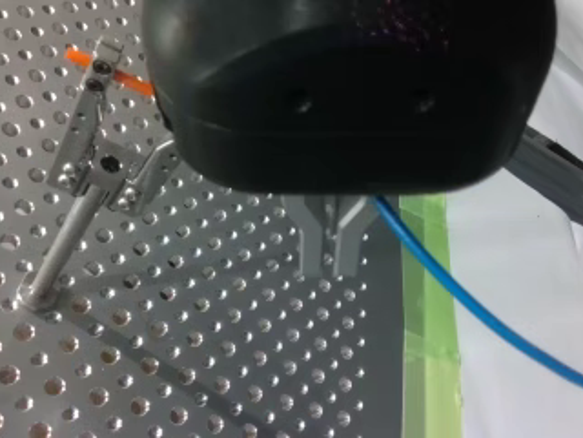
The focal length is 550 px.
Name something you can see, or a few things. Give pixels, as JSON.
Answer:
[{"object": "fork clip", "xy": [97, 137]}, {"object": "blue cable", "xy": [480, 309]}]

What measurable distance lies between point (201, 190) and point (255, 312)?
81 millimetres

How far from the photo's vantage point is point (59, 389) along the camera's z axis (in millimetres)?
250

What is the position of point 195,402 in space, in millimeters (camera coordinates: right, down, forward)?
(-49, 94, 280)

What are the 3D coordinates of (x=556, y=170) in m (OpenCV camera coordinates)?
(0.291, -0.053, 0.614)

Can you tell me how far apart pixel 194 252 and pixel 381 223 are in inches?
6.24

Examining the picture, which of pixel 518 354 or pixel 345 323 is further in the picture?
pixel 518 354

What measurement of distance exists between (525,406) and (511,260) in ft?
0.417

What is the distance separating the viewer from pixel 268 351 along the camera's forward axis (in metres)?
0.316

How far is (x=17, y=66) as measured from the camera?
30.7 cm

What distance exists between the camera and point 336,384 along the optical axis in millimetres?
330

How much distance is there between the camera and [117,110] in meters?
0.330

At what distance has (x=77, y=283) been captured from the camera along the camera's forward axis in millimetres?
274

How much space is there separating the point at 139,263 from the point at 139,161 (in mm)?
132

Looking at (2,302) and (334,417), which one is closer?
(2,302)

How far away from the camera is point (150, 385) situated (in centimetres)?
27.2

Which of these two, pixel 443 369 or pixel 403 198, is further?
pixel 403 198

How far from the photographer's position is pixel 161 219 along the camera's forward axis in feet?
1.030
